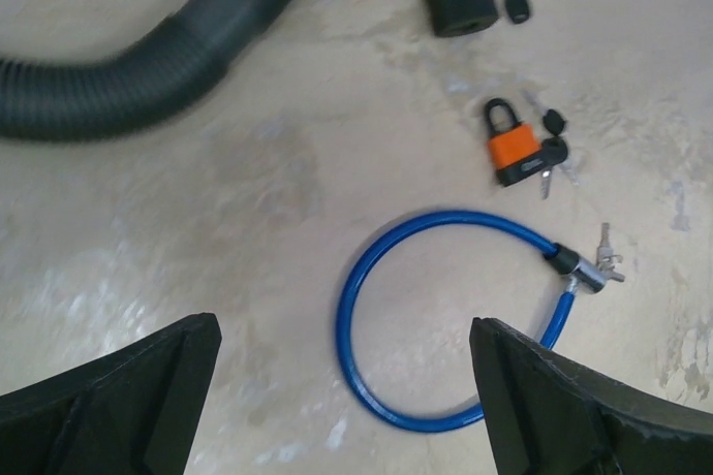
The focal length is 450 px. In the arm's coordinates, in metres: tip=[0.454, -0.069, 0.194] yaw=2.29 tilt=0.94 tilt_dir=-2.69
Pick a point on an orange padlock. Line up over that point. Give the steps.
Orange padlock: pixel (513, 145)
Where the gripper would land: (267, 296)
Offset right in the picture ~ 0.196 m
Offset up in the picture ~ 0.125 m
Picture right, in the arm's axes = (cos(yaw), sin(yaw)) = (cos(2.29), sin(2.29)) = (-0.659, 0.752)
Picture up, in the arm's axes = (-sin(yaw), cos(yaw)) = (-0.752, -0.659)
Move = offset right * picture right + offset up * picture up = 0.196 * (-0.659, 0.752) + 0.125 * (-0.752, -0.659) = (-0.223, 0.065) m
Target = tip + move = (0.454, -0.069) + (-0.223, 0.065) = (0.231, -0.004) m
Distance to move = sqrt((-0.223)**2 + 0.065**2) = 0.232 m
Lined up before the move (within 0.02 m)? 0.232 >= 0.02, so no
